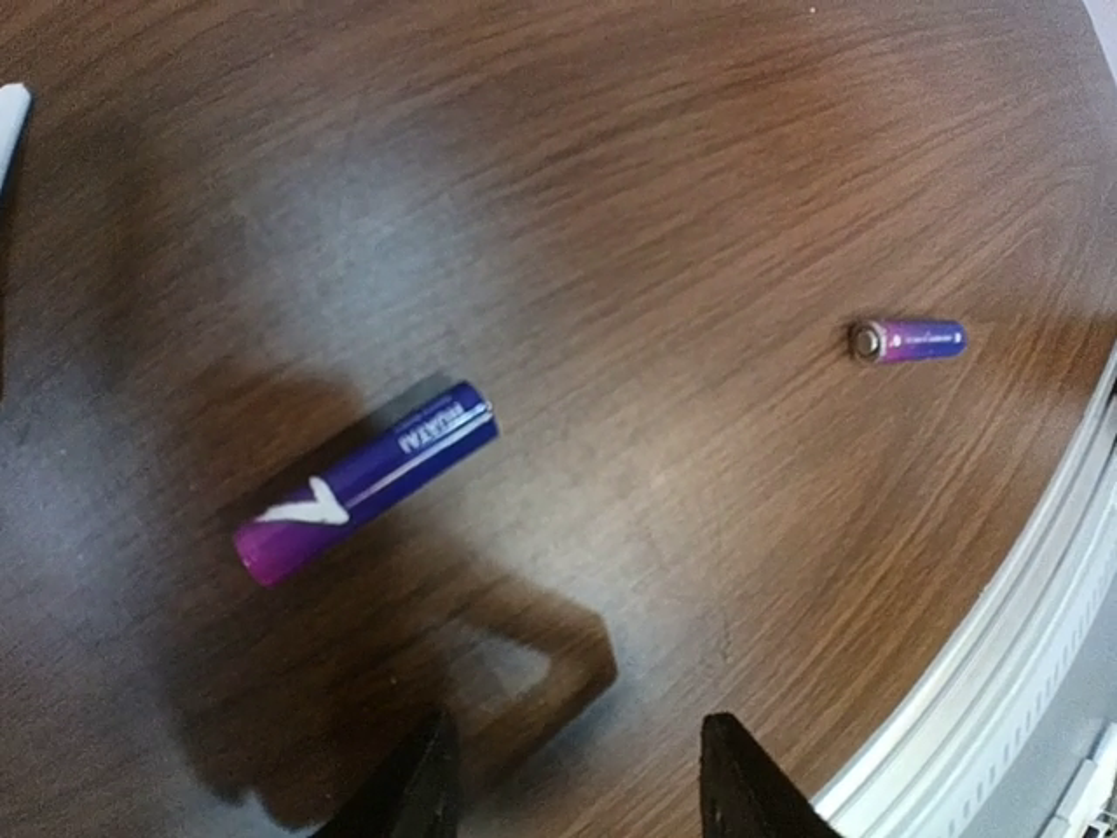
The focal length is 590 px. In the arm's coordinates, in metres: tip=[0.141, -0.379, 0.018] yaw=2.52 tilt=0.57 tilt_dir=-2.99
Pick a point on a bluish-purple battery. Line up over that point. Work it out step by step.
Bluish-purple battery: pixel (451, 426)
Spot straight below the gripper: (554, 712)
Offset right in the picture ≈ -0.020 m
Offset up in the picture ≈ 0.055 m
Picture right, in the arm's axes = (cos(yaw), sin(yaw)) = (cos(2.52), sin(2.52)) = (-0.813, 0.582)
Picture up, in the arm's axes = (-sin(yaw), cos(yaw)) = (-0.582, -0.813)
Move = offset right * picture right + offset up * picture up = -0.020 * (-0.813, 0.582) + 0.055 * (-0.582, -0.813) = (-0.016, -0.056) m
Goal = tip + move = (0.141, -0.379) + (-0.016, -0.056) = (0.125, -0.435) m
Length of the move = sqrt((-0.016)^2 + (-0.056)^2) = 0.058 m
Lined up before moving (within 0.02 m)? 0.058 >= 0.02, so no
